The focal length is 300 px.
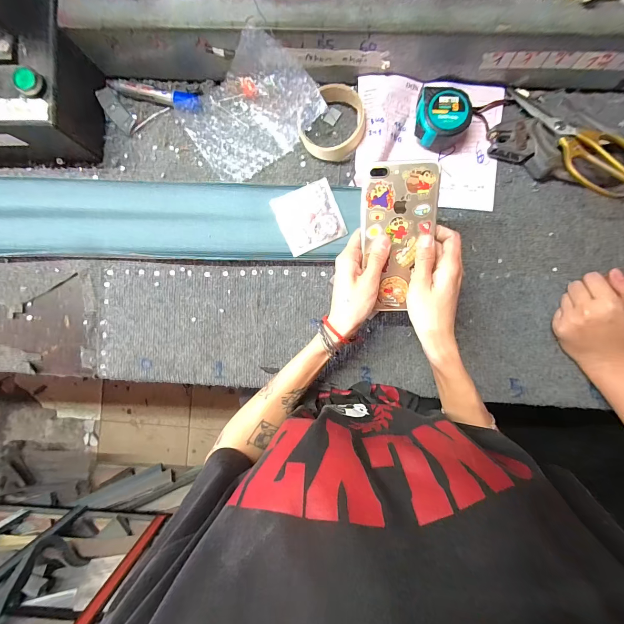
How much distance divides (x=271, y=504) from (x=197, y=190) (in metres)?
0.367

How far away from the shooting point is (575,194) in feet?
1.311

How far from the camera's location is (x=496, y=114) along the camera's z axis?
0.403 meters

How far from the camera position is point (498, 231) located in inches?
15.84

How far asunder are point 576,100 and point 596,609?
1.740 ft

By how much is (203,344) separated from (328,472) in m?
0.270

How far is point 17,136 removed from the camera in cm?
35.9

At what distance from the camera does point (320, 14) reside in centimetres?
33.0

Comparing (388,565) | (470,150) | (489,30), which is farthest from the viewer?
(470,150)

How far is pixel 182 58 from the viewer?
0.376 m

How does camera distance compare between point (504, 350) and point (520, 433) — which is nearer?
point (504, 350)

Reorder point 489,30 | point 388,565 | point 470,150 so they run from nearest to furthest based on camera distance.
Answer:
1. point 388,565
2. point 489,30
3. point 470,150

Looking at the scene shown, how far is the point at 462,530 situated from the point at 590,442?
0.576 metres

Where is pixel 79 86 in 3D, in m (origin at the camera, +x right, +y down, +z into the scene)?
(-0.283, -0.275, 0.368)

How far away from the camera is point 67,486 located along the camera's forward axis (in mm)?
1147

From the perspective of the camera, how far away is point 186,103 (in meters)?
0.393

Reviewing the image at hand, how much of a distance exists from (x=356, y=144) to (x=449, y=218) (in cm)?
15.7

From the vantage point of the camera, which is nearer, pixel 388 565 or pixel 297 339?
pixel 388 565

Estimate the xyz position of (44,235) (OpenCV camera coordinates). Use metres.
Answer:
(-0.353, -0.101, 0.398)

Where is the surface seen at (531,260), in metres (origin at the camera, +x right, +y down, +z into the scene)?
(0.291, -0.068, 0.400)

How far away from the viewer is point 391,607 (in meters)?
0.149

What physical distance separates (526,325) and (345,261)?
27.1cm

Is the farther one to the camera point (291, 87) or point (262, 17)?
point (291, 87)
